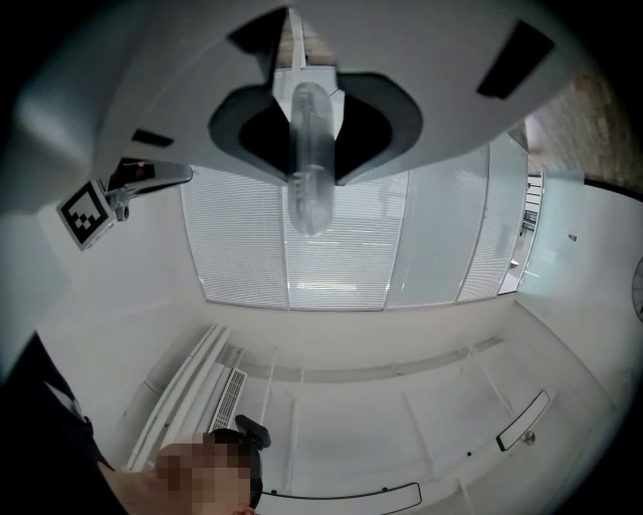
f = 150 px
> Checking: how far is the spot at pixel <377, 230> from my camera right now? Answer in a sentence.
The spot at pixel <377, 230> is at a depth of 1.22 m.
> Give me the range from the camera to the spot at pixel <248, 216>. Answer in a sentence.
The spot at pixel <248, 216> is at a depth of 1.20 m.
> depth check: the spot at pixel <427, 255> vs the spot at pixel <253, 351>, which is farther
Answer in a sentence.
Between the spot at pixel <427, 255> and the spot at pixel <253, 351>, the one lying at greater depth is the spot at pixel <253, 351>.
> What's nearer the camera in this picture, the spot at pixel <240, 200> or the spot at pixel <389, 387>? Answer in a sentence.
The spot at pixel <240, 200> and the spot at pixel <389, 387> differ in depth, and the closer of them is the spot at pixel <240, 200>.
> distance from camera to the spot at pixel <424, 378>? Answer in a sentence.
Along the camera's viewing axis, the spot at pixel <424, 378> is 1.47 m out.
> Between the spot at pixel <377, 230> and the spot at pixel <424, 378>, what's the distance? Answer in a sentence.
As the crow flies, the spot at pixel <377, 230> to the spot at pixel <424, 378> is 2.08 m.
